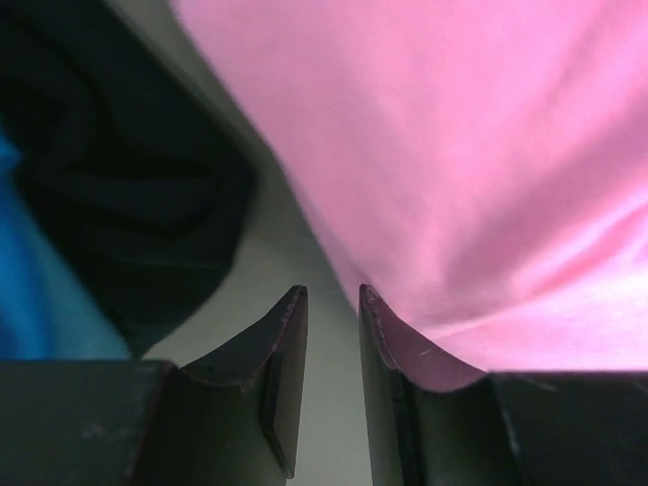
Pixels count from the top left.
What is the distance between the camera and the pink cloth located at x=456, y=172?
12.3 centimeters
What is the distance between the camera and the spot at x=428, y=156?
12.2 centimeters
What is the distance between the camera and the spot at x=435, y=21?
10.0 centimeters
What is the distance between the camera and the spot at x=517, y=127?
11.2 centimeters
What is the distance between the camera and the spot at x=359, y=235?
14.2 centimeters
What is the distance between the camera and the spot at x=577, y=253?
12.0 centimeters
